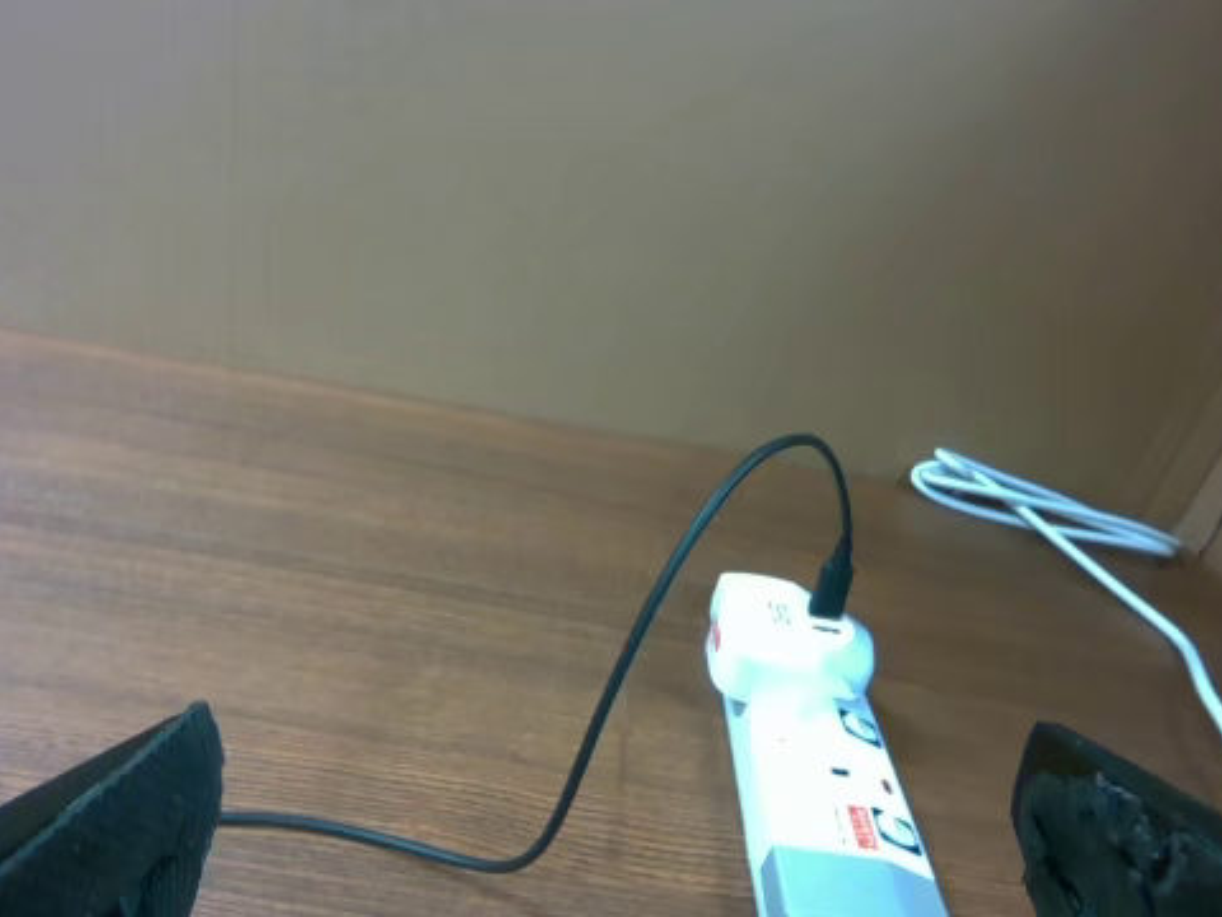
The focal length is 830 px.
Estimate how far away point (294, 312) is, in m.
0.583
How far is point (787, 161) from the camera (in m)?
0.547
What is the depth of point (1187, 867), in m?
0.068
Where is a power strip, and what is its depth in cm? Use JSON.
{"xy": [828, 824], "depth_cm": 29.7}
